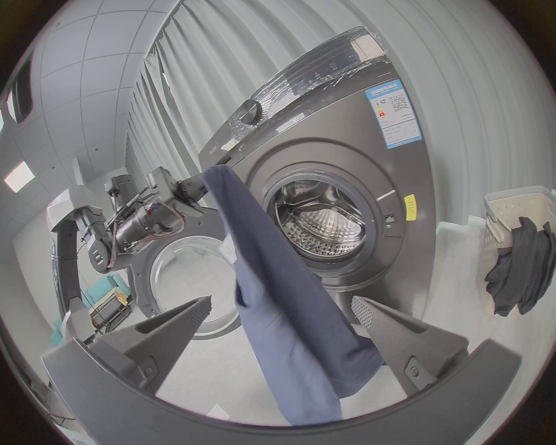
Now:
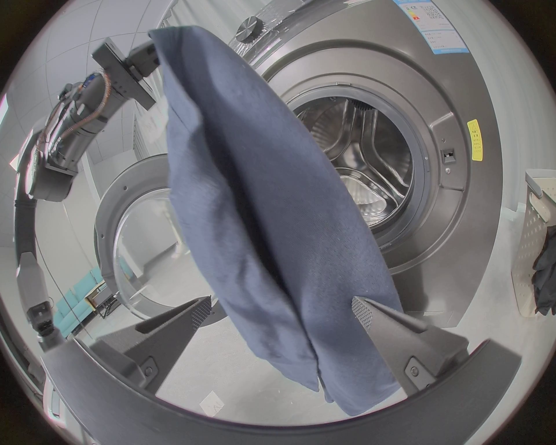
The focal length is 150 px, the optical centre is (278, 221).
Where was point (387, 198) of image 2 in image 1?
[361, 224]
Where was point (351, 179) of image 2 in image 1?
[333, 211]
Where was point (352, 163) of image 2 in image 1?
[331, 198]
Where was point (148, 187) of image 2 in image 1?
[176, 235]
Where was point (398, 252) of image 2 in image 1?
[360, 273]
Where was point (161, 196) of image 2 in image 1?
[188, 241]
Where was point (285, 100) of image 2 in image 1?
[279, 174]
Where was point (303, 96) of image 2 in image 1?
[291, 176]
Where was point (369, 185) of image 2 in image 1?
[346, 215]
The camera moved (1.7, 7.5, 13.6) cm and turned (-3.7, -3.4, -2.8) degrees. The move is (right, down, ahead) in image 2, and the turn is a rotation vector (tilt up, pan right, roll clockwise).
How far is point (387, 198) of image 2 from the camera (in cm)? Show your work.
Match in image 1: (361, 224)
Lens distortion: too large to triangulate
Depth ≈ 44.9 cm
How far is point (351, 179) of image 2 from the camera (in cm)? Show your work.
Match in image 1: (333, 211)
Lens distortion: too large to triangulate
Depth ≈ 49.6 cm
